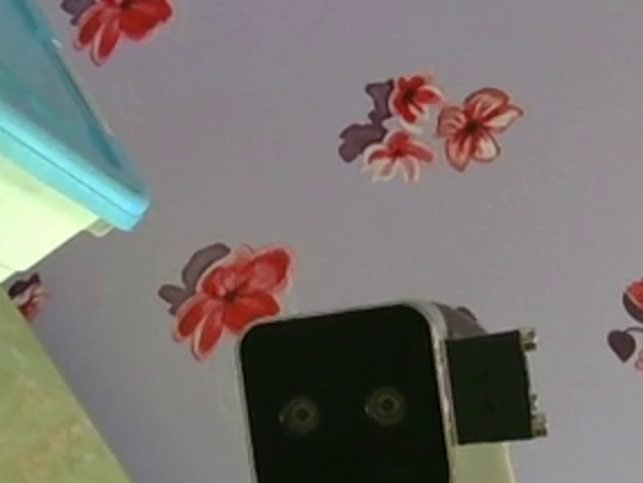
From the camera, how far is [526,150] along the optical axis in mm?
710

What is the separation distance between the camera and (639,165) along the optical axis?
2.265 ft

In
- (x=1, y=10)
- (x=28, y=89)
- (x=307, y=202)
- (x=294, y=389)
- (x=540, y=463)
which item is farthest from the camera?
(x=307, y=202)

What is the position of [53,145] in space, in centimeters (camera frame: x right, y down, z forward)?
(-12.4, -4.4, 41.2)

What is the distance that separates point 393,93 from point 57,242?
0.352 m

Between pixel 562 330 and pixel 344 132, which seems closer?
pixel 562 330

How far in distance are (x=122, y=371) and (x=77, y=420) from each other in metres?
0.097

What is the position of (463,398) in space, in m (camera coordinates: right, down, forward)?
(0.029, 0.032, 0.178)

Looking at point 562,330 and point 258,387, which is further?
point 562,330

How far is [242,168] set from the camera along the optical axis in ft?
2.478

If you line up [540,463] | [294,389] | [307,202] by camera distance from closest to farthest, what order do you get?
1. [294,389]
2. [540,463]
3. [307,202]

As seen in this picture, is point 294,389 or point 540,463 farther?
point 540,463

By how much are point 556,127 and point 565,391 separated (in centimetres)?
20.6

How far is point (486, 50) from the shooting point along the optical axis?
2.387ft

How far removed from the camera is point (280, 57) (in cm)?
76.2

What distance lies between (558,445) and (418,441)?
0.537m

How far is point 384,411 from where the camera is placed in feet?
0.579

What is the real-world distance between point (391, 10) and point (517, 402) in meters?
0.608

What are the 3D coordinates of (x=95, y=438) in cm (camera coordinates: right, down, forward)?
(-17.2, 15.1, 66.2)

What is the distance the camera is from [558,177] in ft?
2.304

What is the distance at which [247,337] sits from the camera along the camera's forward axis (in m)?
0.182

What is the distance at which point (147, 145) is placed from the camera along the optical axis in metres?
0.776

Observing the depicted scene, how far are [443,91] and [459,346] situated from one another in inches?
22.51
